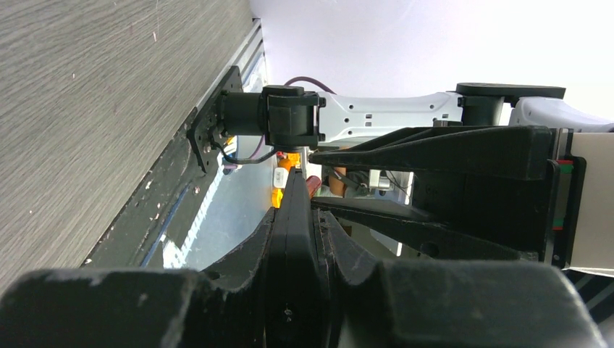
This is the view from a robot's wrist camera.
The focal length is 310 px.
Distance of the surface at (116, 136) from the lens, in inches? 10.0 inches.
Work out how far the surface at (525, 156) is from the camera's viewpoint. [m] 0.126 meters.
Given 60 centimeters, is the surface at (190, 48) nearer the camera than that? Yes.
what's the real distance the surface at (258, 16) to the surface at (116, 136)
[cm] 50.4 centimeters.
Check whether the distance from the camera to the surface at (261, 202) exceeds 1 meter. No.
